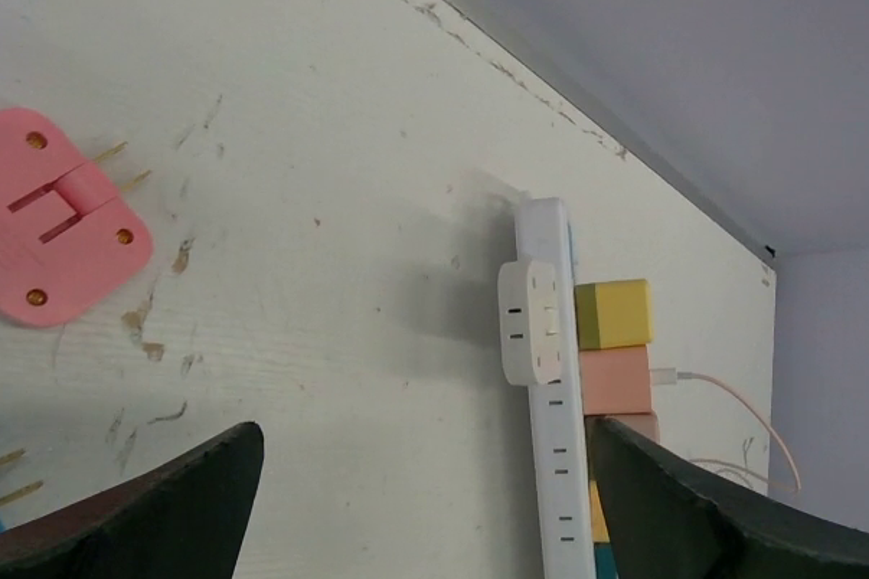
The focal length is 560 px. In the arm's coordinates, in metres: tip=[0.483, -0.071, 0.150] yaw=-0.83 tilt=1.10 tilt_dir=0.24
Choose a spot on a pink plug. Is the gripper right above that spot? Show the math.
Pink plug: pixel (54, 213)
Where the gripper would land: (223, 401)
Error right in the picture ≈ -0.067 m
Error up in the picture ≈ 0.068 m
Picture right, in the arm's axes = (cos(yaw), sin(yaw)) = (cos(-0.83), sin(-0.83)) = (0.675, -0.738)
Picture up, in the arm's axes = (-sin(yaw), cos(yaw)) = (0.738, 0.675)
Move = error right * picture right + error up * picture up = -0.067 * (0.675, -0.738) + 0.068 * (0.738, 0.675) = (0.005, 0.095) m
Target = tip + move = (0.483, -0.071) + (0.005, 0.095) = (0.488, 0.024) m
Distance to move = sqrt(0.005^2 + 0.095^2) = 0.095 m
Lined up (within 0.02 m)? 0.095 >= 0.02, so no
